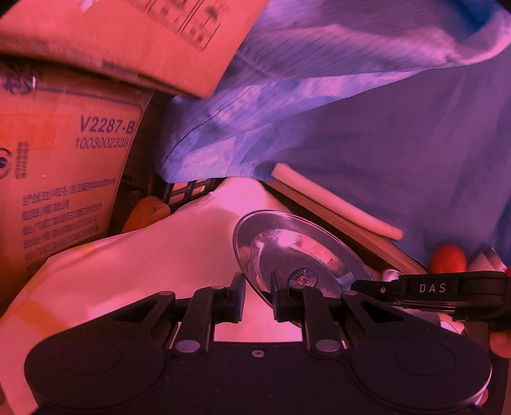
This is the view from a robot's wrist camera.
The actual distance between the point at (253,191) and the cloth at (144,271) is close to 8 inches.
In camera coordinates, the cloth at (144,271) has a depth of 6 inches.
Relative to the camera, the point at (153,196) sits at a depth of 8 inches.
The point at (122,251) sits 6 inches from the camera.
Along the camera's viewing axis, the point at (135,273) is 6 inches out.
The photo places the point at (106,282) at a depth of 5 inches.
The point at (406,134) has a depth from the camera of 12 inches.
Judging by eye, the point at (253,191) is 13 inches from the camera.
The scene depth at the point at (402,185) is 13 inches.
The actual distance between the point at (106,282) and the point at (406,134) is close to 16 inches.
